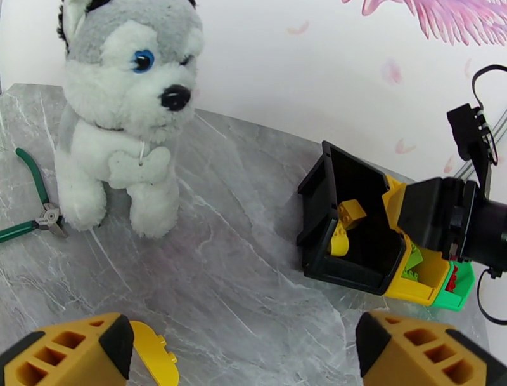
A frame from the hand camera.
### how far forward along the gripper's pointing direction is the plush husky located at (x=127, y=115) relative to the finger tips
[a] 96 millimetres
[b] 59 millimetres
a

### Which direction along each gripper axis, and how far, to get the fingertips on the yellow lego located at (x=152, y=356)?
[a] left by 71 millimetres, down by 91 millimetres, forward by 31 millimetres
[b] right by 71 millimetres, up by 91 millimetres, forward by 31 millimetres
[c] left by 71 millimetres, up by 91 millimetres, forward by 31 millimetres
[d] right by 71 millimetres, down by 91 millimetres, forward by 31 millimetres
a

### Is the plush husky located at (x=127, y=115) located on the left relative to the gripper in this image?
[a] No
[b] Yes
b

